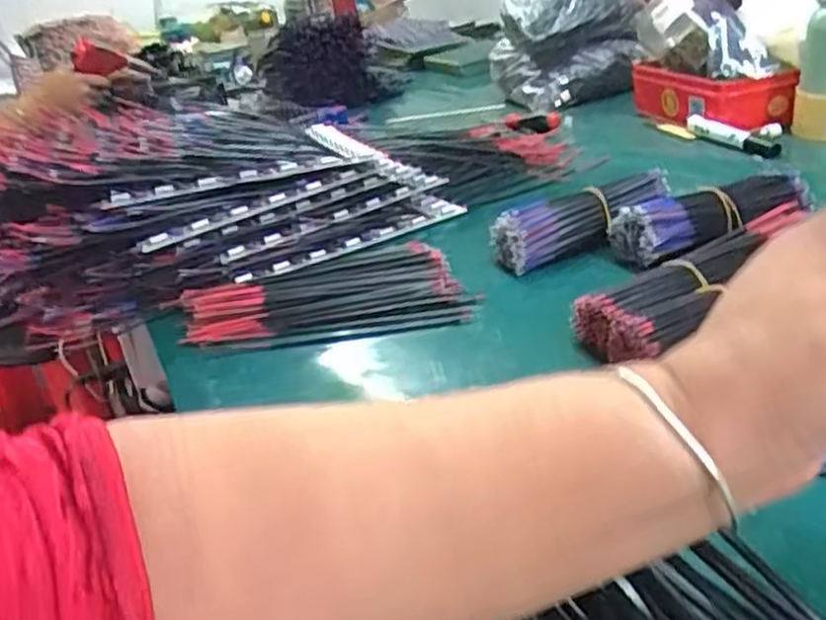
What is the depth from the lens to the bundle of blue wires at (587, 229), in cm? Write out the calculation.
Opposite edges: (494, 250), (666, 184)
Actual size across the view ≈ 15.3 cm
Size in pixels = √((666 − 494)² + (250 − 184)²) = 184 px
Focal length ≈ 750 px
Distance = focal length × actual size ÷ size in pixels = 750 × 15.3 ÷ 184 = 62.4 cm
